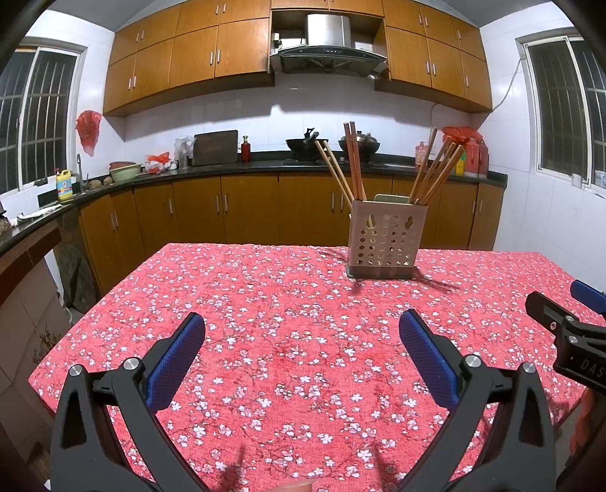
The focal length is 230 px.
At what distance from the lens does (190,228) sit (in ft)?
5.078

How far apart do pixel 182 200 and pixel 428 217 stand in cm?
178.7

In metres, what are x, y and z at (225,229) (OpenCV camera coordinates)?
(-0.530, -0.111, 1.561)

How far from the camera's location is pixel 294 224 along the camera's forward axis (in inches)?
61.41

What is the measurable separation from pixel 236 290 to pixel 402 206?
31.1 centimetres

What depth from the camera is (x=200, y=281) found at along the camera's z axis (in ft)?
1.309

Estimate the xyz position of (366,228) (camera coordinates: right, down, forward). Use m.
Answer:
(0.107, -0.029, 0.384)

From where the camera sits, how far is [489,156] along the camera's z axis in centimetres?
159.9

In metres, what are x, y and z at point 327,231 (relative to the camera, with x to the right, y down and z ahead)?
(0.172, -0.098, 1.585)

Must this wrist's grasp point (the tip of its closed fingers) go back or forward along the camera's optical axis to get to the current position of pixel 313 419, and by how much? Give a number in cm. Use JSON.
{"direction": "forward", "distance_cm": 4.2}

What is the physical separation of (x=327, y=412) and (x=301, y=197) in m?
1.391

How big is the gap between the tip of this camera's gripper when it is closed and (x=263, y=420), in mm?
139

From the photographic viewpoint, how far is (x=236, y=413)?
0.175 meters

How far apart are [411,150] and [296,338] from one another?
7.114 ft

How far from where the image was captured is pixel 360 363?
0.239 meters

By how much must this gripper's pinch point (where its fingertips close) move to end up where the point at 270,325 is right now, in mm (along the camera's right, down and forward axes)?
(-43, 73, 171)

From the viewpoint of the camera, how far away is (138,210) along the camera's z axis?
147.8cm

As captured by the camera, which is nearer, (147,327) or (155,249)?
(147,327)

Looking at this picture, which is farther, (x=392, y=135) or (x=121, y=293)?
(x=392, y=135)

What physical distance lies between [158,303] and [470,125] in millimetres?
2824

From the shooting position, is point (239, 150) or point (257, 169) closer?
point (257, 169)

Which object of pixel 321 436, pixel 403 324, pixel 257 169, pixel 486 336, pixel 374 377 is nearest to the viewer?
pixel 403 324

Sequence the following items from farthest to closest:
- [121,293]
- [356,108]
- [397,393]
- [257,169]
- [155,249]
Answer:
[356,108], [155,249], [257,169], [121,293], [397,393]

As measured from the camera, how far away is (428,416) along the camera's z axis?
0.521 ft

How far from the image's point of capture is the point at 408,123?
5.920 ft

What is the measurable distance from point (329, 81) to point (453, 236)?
1686mm

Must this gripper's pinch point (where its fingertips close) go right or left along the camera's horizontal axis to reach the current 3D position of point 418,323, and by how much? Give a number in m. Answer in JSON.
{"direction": "right", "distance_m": 0.054}
